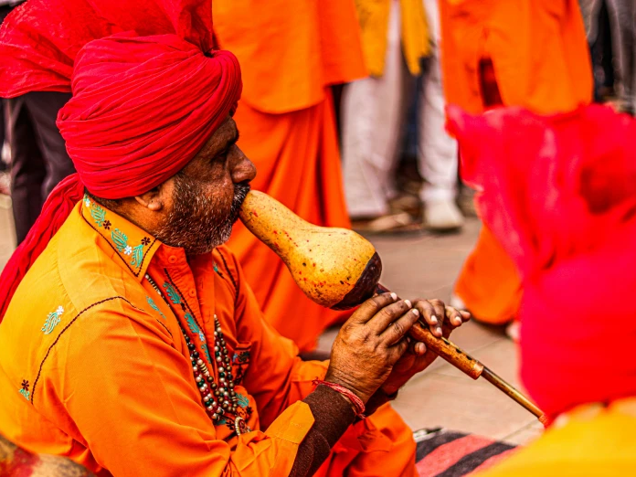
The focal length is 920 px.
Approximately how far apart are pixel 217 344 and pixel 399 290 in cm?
241

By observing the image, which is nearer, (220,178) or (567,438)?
(567,438)

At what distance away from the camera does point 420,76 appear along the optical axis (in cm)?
582

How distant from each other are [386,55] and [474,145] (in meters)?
4.35

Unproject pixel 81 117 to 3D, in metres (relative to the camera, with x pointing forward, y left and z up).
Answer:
(2.01, 0.52, 0.27)

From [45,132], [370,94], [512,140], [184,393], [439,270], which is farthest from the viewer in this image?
[370,94]

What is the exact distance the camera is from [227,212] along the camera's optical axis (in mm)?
2196

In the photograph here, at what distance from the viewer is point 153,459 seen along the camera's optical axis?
72.4 inches

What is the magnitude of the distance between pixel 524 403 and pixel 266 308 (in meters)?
1.71

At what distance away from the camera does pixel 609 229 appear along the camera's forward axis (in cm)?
110

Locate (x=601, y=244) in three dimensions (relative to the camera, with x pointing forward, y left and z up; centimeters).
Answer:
(111, -34, -1)

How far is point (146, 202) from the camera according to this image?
2100 mm

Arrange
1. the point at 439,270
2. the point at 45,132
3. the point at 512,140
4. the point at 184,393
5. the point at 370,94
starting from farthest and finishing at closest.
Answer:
1. the point at 370,94
2. the point at 439,270
3. the point at 45,132
4. the point at 184,393
5. the point at 512,140

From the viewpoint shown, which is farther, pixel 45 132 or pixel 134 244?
pixel 45 132

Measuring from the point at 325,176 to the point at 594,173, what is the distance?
2.66m

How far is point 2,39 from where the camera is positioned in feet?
7.45

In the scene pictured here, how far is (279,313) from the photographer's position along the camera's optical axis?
3.65 meters

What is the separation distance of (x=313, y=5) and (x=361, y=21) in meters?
1.82

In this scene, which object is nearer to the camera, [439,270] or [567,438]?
[567,438]

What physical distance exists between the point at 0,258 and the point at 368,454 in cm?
358

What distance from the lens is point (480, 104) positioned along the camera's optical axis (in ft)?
13.0

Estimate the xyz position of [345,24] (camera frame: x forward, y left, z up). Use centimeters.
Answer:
(372, -11, 87)

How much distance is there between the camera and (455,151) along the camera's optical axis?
5610 mm
